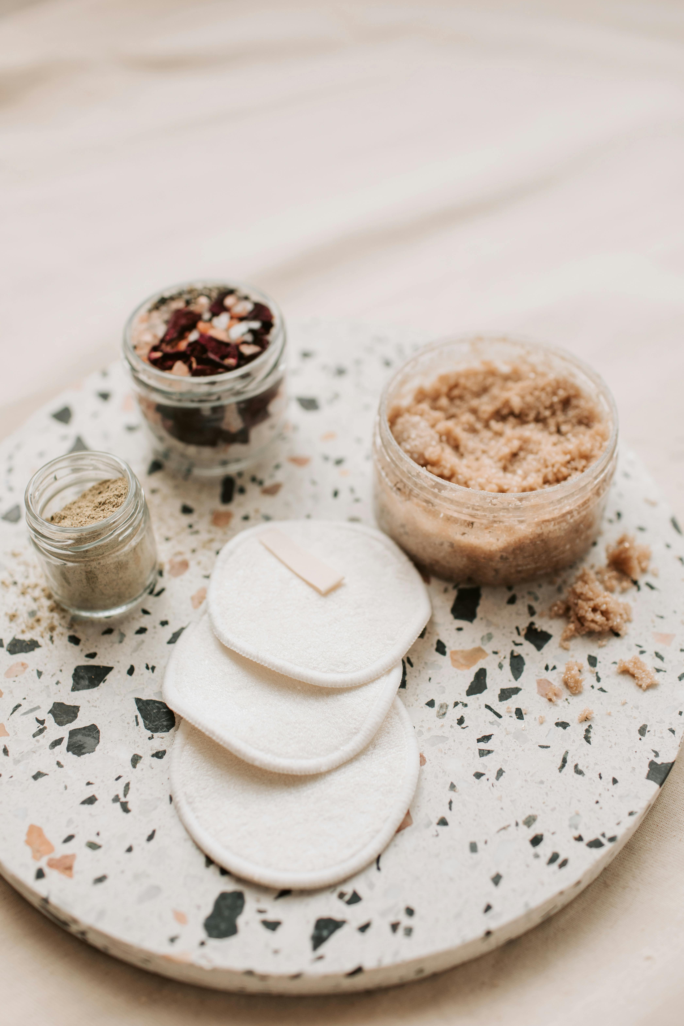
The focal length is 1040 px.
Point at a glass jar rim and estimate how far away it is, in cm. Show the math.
Position in the image: (481, 493)
Opposite edges: (378, 430), (616, 428)
Span in pixels = √((616 − 378)² + (430 − 428)²) = 238 px
Real span ≈ 8.2 cm
Distance = focal length × real span ÷ span in pixels = 1040 × 8.2 ÷ 238 = 35.8 cm
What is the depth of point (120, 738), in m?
0.341
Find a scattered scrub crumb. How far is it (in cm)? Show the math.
Position in the image: (590, 609)
Opposite edges: (554, 603), (631, 616)
Span in pixels = √((631 − 554)² + (616 − 603)²) = 78 px
Real span ≈ 2.8 cm
Distance = focal length × real span ÷ span in pixels = 1040 × 2.8 ÷ 78 = 37.3 cm
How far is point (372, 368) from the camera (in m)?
0.448
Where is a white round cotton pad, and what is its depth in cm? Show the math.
Position in the image: (294, 807)
Opposite edges: (179, 816), (411, 797)
Span in pixels = √((411 − 179)² + (816 − 797)²) = 233 px
Real span ≈ 7.2 cm
Distance = focal length × real span ÷ span in pixels = 1040 × 7.2 ÷ 233 = 32.1 cm
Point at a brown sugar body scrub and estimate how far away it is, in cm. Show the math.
Position in the image: (494, 460)
Opposite edges: (429, 570), (558, 351)
Span in pixels = √((558 − 429)² + (570 − 351)²) = 254 px
Real span ≈ 9.2 cm
Distance = focal length × real span ÷ span in pixels = 1040 × 9.2 ÷ 254 = 37.7 cm
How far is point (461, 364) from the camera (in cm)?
41.1
